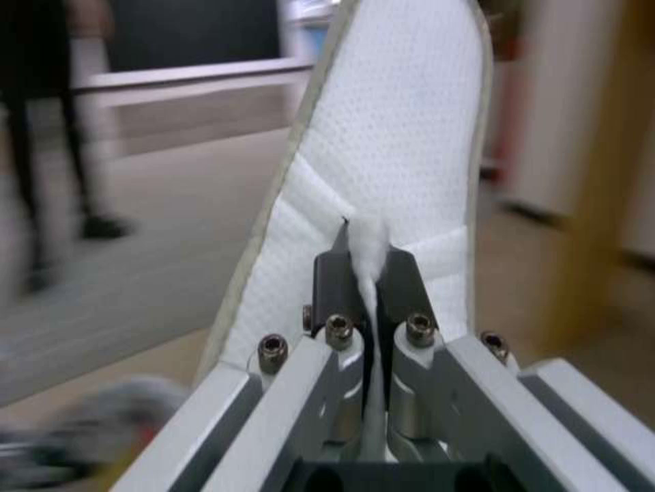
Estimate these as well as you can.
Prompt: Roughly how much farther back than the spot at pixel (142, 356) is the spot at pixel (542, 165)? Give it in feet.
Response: 1.2 feet

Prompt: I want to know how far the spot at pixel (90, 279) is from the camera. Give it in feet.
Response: 4.3 feet

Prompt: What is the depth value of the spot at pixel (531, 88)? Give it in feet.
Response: 4.3 feet

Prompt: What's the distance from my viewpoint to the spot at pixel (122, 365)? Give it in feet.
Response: 3.0 feet

